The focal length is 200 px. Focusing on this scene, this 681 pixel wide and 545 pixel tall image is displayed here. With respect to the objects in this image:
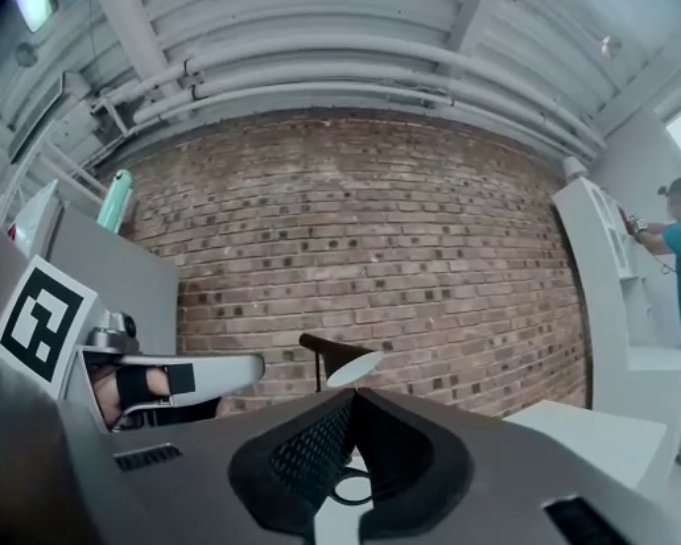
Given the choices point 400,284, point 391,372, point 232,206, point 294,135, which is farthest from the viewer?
point 294,135

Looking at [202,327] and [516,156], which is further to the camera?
[516,156]

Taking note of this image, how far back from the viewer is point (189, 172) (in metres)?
0.902

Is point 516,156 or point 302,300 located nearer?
point 302,300

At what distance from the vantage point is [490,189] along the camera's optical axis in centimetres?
92.5

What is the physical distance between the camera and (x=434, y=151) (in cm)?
98.2

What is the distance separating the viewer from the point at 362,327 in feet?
2.316

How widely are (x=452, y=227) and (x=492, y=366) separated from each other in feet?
2.144

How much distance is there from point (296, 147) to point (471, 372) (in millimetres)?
1333

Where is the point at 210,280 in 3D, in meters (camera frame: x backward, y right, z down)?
(-0.744, -0.524, 0.025)

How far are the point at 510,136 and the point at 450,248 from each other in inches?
54.43

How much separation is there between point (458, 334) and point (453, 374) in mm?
162

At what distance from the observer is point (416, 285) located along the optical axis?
0.754 m

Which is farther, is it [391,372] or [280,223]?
[280,223]

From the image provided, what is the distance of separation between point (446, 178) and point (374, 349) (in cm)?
92.5

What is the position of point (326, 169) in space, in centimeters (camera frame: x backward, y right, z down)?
(-90.5, -7.2, -48.9)

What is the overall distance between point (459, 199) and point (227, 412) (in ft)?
4.571

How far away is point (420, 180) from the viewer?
909 mm

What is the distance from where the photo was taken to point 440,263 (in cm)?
78.5

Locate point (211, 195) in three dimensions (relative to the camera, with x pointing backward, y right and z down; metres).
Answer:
(-0.855, -0.613, -0.366)

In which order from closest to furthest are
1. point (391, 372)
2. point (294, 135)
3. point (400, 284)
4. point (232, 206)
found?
point (391, 372)
point (400, 284)
point (232, 206)
point (294, 135)

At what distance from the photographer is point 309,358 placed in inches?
26.49

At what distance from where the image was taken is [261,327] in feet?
2.293
